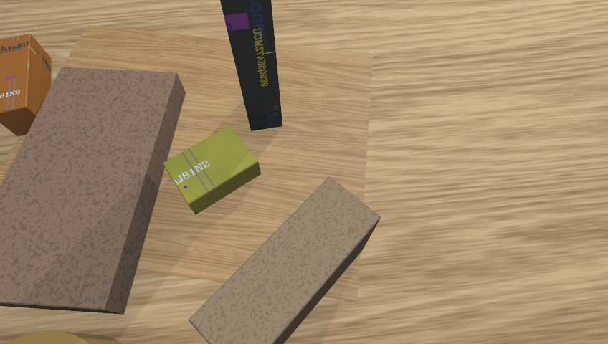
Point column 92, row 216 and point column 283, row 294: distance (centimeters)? 17.0 cm
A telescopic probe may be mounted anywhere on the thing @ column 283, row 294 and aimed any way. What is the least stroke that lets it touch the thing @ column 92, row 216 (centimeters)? 7.3 cm
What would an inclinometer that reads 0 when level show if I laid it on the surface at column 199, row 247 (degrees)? 0 deg
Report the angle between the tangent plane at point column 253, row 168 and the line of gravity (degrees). 1 deg
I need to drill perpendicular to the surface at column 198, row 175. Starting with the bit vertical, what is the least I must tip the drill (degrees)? 0 deg
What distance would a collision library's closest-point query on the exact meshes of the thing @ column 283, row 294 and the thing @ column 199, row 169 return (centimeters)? 6.9 cm
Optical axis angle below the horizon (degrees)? 62 deg
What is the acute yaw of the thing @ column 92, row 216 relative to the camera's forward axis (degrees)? 3 deg
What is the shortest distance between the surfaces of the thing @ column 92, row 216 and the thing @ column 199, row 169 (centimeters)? 0.8 cm
